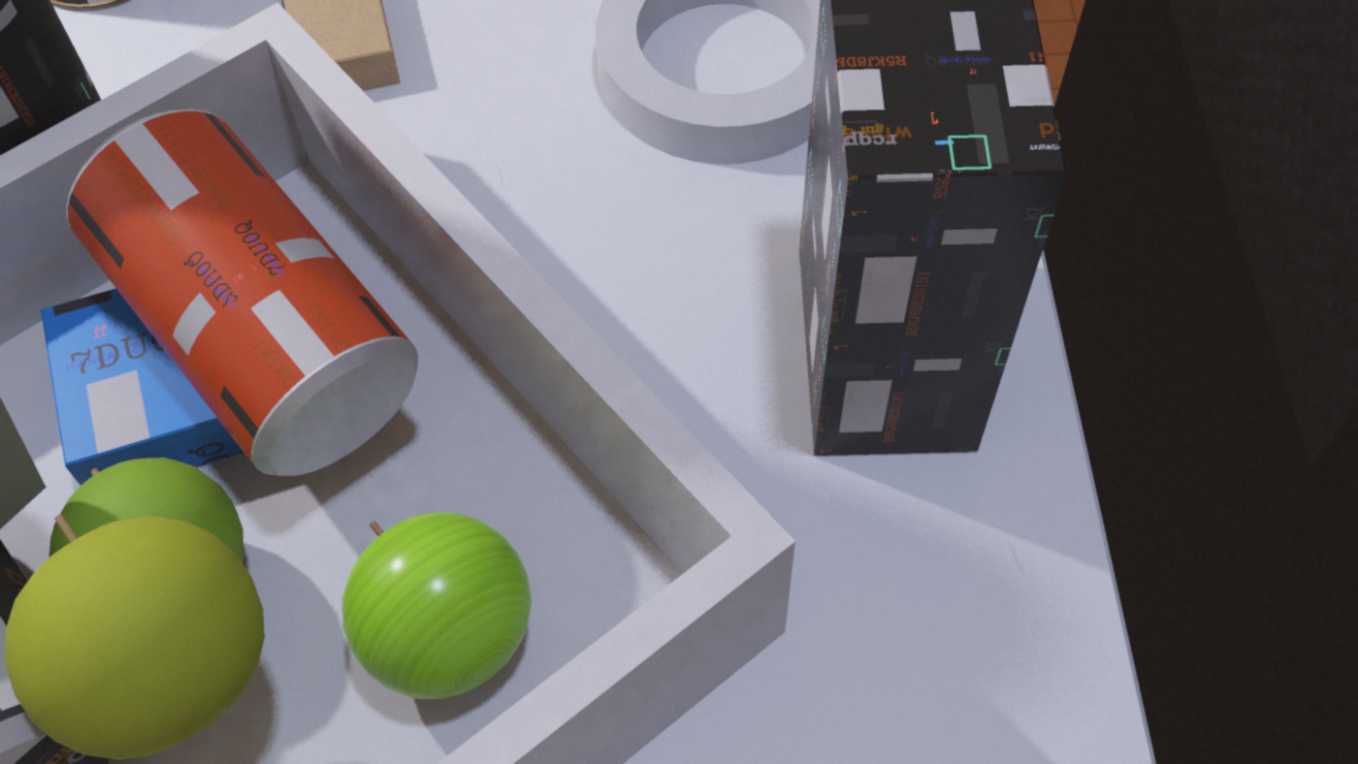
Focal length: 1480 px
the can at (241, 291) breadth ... 6.4 centimetres
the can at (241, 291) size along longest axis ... 13.3 centimetres
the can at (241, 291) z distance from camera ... 47.9 centimetres
